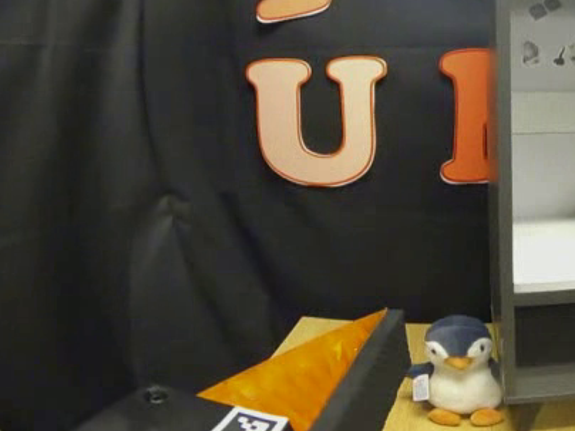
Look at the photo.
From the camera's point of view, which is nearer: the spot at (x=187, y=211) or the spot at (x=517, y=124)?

Measured from the camera, the closer of the spot at (x=187, y=211) and the spot at (x=517, y=124) is the spot at (x=517, y=124).

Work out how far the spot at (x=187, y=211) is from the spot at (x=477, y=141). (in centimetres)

In the real scene, the spot at (x=187, y=211) and the spot at (x=477, y=141) are separated by 71.0 cm, point to point.

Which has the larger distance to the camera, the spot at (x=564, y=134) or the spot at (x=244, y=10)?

Between the spot at (x=564, y=134) and the spot at (x=244, y=10), the one lying at greater depth is the spot at (x=244, y=10).

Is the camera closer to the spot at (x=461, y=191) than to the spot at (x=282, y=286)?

yes

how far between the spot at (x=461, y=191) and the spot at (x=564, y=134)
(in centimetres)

The vector from the spot at (x=461, y=191) to the spot at (x=564, y=134) has a length of 28.3 cm.

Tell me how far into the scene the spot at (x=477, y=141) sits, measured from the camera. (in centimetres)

Seen from the camera, the spot at (x=477, y=141) lies at a depth of 83.6 cm.

